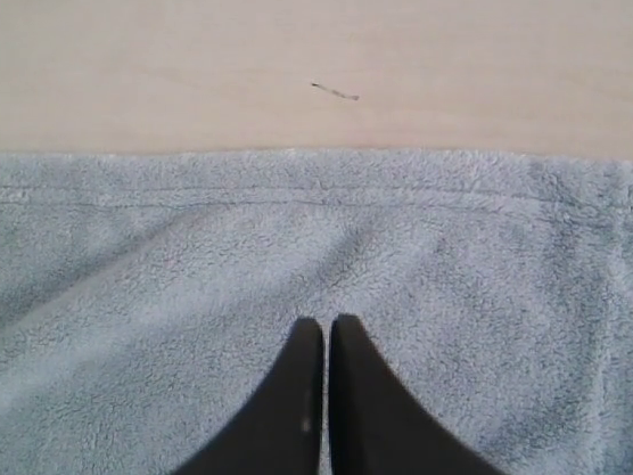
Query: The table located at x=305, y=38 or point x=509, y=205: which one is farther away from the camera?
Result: The table located at x=305, y=38.
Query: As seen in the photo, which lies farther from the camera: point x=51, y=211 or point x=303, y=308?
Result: Point x=51, y=211.
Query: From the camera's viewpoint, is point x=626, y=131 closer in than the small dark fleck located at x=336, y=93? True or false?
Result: True.
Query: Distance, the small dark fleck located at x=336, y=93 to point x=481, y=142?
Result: 0.061 meters.
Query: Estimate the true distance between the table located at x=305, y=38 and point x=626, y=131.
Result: 0.129 meters.
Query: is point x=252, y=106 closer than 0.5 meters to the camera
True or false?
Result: True.
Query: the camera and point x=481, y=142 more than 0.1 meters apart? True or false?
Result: True.
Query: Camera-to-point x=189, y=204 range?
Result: 0.238 meters.
